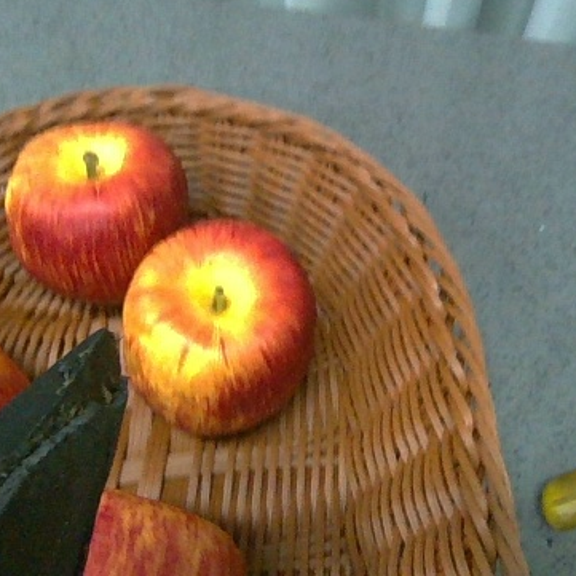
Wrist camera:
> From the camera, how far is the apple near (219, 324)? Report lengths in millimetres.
Around 203 mm
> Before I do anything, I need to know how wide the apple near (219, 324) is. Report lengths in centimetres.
Around 6.3 cm
